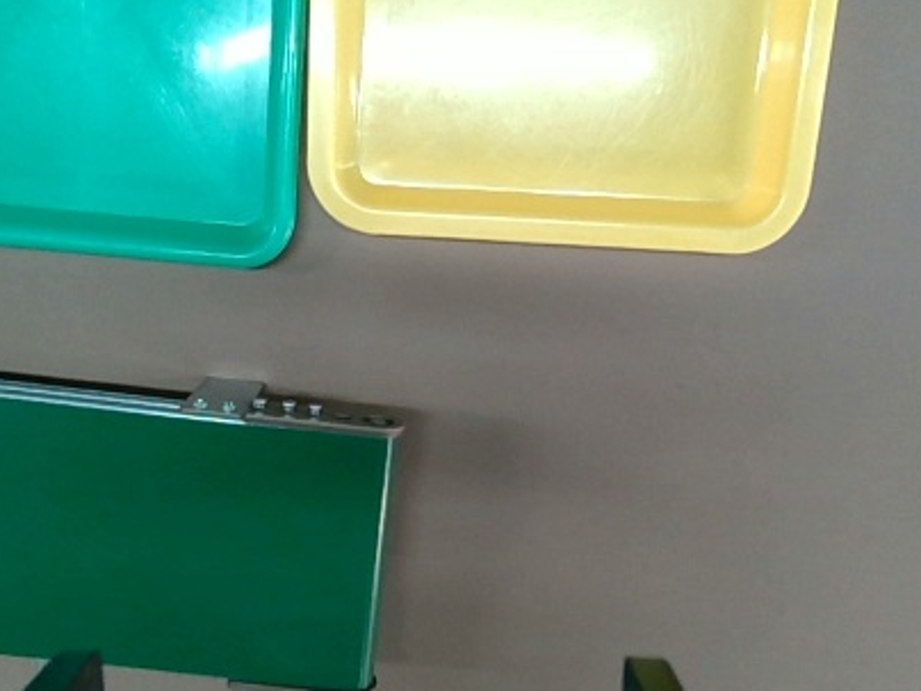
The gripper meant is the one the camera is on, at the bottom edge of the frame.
For the tool tip to get to the yellow tray seen at 573,1, move it 9 cm right, 21 cm up and 33 cm forward.
